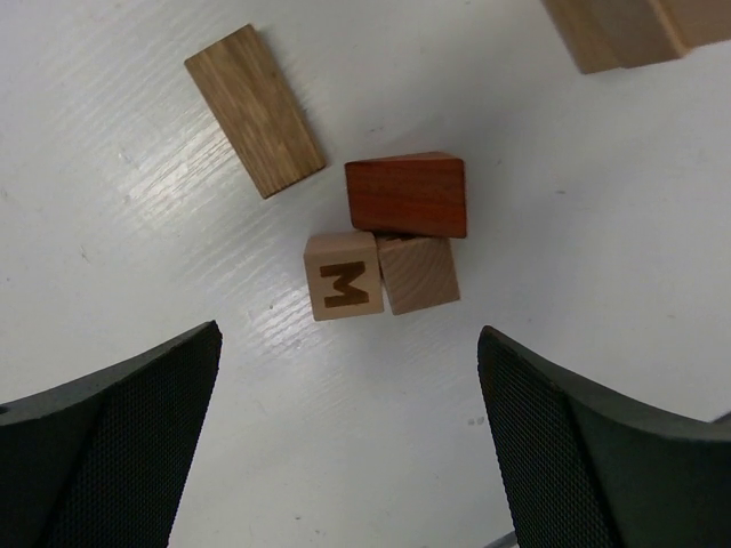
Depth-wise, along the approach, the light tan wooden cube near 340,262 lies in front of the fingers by 3.7 centimeters.
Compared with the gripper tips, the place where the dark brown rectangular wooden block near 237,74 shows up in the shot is higher.
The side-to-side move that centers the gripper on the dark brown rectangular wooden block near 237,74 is 4.3 centimeters left.
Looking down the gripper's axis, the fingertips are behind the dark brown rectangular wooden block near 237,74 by 8.4 centimeters.
